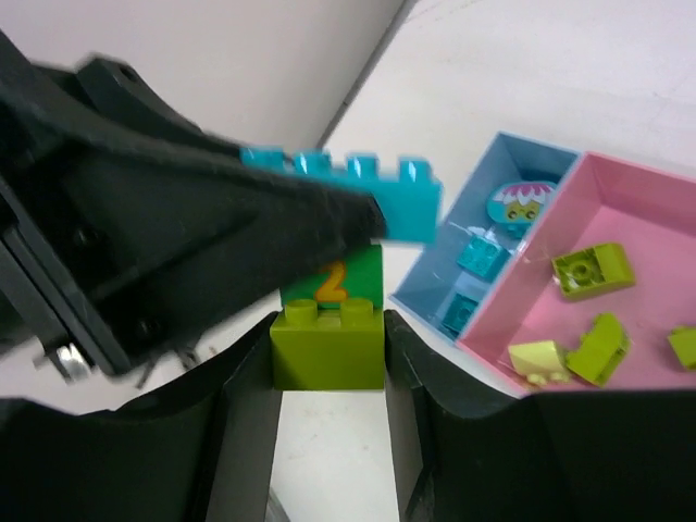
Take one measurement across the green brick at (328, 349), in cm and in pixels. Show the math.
True size ≈ 2.3 cm
Edge pixels: (327, 309), (329, 389)
Size in pixels = √((329 − 327)² + (389 − 309)²) = 80 px
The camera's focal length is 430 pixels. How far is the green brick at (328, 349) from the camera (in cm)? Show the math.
Distance = focal length × true size / size in pixels = 430 × 2.3 / 80 = 12.4 cm
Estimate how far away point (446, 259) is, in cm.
38.3
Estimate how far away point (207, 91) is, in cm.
58.3
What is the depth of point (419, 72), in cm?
54.7
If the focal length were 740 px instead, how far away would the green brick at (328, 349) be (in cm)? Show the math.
Distance = focal length × true size / size in pixels = 740 × 2.3 / 80 = 21.3 cm
